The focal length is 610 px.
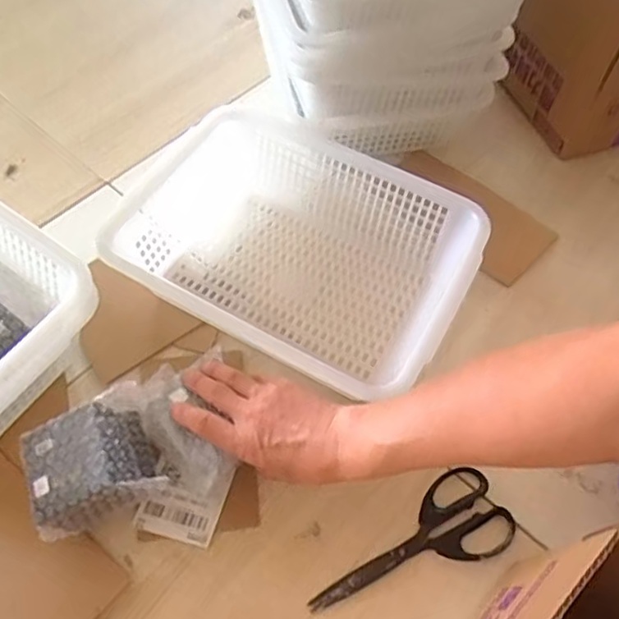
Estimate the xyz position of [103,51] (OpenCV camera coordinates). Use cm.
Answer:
(-33.7, -42.3, 100.3)

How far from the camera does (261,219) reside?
30.33 inches

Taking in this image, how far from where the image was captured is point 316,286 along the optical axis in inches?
28.25

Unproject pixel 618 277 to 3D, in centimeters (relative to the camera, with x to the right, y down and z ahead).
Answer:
(37.3, -3.9, 73.9)

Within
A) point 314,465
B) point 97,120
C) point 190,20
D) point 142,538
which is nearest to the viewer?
point 314,465

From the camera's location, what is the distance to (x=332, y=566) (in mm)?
559

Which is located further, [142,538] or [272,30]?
[272,30]

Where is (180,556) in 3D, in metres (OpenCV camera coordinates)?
(-0.119, 0.226, 0.562)

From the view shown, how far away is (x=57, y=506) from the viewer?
1.707 feet

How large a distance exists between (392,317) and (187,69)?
0.521 meters

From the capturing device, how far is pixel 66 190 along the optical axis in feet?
2.595

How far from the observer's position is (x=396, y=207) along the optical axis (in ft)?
2.294

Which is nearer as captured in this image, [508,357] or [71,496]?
[508,357]

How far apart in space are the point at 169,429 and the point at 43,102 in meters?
0.617

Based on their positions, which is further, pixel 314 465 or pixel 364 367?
pixel 364 367

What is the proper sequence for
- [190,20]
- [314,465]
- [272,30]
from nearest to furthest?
1. [314,465]
2. [272,30]
3. [190,20]

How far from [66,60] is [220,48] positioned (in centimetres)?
26.3

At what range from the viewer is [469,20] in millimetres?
663

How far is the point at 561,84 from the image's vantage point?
79.1 cm

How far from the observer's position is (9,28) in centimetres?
101.6

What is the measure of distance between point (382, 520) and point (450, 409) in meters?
0.217

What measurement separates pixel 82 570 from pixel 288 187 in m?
0.471

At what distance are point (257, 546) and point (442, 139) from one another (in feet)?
1.804
